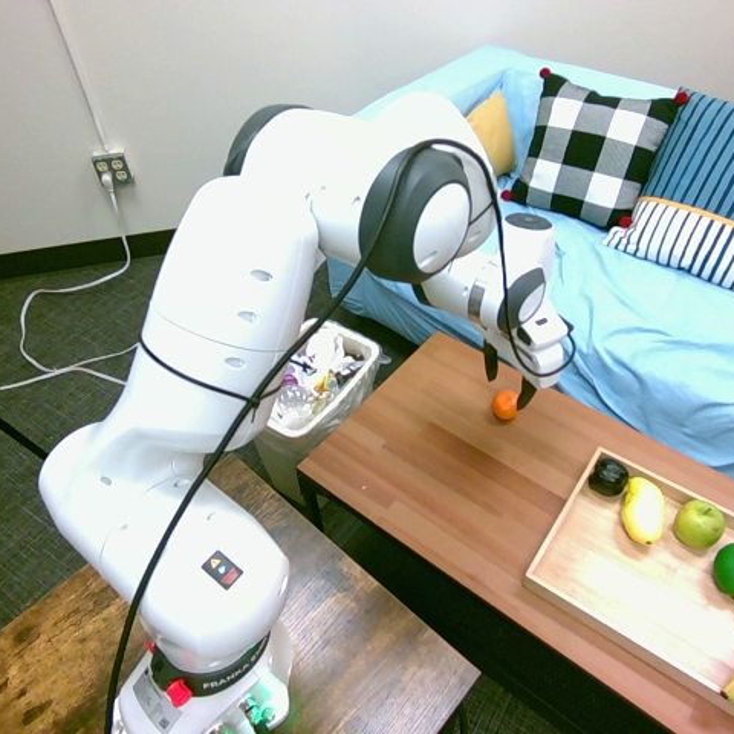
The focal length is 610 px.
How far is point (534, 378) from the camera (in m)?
0.961
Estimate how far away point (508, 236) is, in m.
0.848
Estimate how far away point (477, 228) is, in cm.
62.2
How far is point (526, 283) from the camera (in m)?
0.817
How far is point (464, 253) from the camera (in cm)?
65.8
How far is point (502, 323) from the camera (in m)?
0.832
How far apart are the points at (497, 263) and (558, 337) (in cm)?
16.8
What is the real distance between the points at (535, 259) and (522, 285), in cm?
5.8
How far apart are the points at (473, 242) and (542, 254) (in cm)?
25.0
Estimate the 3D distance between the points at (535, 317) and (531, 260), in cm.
11.6
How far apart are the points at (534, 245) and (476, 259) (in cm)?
8.2
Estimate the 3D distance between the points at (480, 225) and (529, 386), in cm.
44.5
